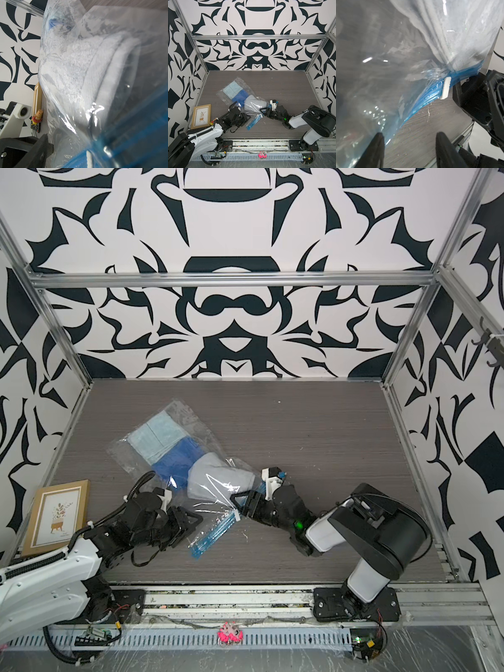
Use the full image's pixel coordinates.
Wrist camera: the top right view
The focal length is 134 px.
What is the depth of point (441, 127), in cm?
29.5
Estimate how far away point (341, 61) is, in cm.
8.7
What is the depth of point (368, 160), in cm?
6.9
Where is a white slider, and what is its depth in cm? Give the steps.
Pixel: (445, 88)
Opposite edges: (443, 99), (448, 77)
Size in the image = √((448 - 443)² + (99 - 77)²) = 23 px
Real size ≈ 3.0 cm
Depth = focal length · real size / size in the image = 134 · 3.0 / 23 = 17.5 cm
